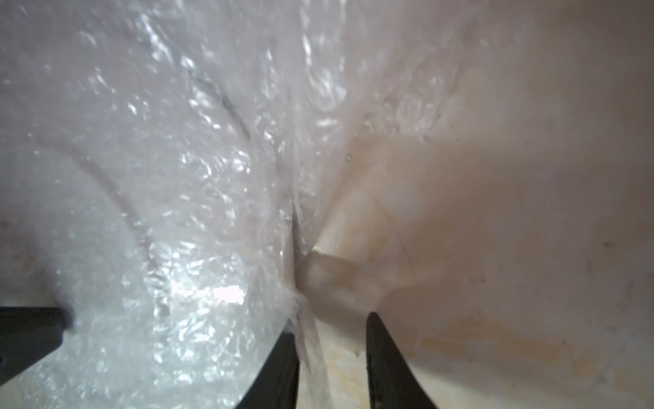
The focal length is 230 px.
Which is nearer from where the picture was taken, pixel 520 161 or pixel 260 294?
pixel 520 161

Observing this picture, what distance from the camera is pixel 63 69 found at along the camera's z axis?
0.092 m

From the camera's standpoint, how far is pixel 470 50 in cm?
7.3

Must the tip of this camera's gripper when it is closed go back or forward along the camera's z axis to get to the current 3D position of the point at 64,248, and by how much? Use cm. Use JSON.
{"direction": "forward", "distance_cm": 2.0}

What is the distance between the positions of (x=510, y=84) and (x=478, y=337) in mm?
86

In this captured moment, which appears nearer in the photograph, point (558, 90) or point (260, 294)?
point (558, 90)

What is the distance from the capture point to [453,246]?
87 millimetres

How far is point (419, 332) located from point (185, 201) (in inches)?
4.34

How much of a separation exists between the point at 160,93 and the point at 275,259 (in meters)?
0.076

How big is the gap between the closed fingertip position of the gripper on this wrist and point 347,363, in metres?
0.023

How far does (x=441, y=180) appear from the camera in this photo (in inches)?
3.27

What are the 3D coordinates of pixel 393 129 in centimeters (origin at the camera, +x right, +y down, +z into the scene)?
(2.4, -2.5, 8.3)

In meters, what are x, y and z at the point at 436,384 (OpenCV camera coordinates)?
(0.047, 0.072, 0.097)

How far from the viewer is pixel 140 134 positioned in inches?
3.65

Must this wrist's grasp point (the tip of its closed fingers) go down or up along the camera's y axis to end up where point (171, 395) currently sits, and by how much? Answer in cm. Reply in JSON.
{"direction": "down", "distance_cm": 4.7}

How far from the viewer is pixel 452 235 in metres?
0.086

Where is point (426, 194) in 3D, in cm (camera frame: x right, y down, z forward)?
(3.7, -0.3, 8.5)

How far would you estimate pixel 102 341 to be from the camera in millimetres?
127

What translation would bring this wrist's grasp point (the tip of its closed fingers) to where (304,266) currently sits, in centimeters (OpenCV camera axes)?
(-1.0, -2.4, 0.7)

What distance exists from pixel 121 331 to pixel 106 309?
13 mm

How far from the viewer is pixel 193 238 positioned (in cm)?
10.0

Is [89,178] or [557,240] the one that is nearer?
[557,240]

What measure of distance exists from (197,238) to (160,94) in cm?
5.5

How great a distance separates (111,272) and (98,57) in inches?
3.58

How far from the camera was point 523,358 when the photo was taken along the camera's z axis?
0.087 meters
